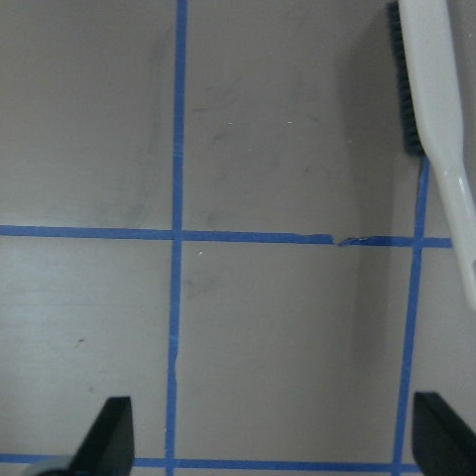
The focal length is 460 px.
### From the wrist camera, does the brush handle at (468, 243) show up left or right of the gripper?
Right

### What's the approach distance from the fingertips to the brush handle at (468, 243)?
22.0 cm

